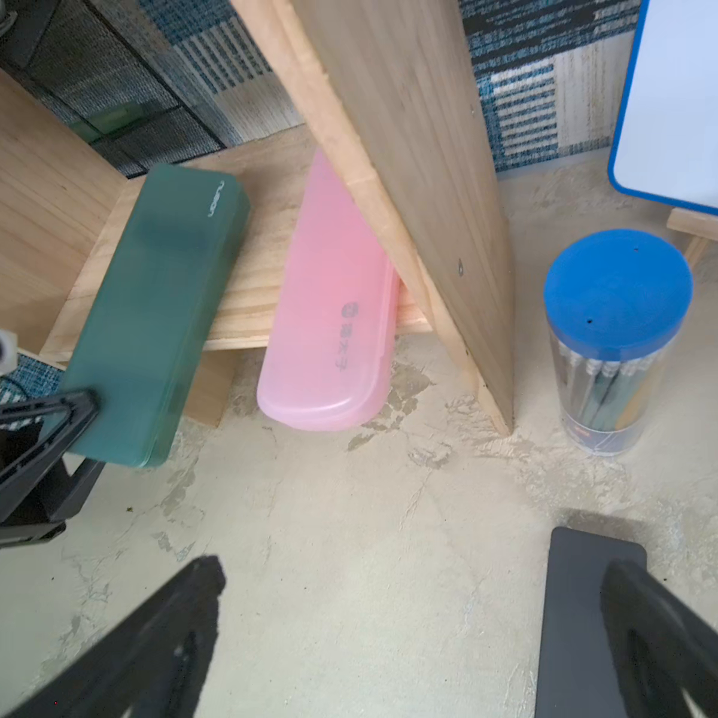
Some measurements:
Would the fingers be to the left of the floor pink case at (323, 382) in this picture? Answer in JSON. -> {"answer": false}
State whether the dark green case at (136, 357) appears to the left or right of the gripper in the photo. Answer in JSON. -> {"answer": "left"}
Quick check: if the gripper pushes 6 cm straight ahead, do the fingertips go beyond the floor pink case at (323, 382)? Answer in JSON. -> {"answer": false}
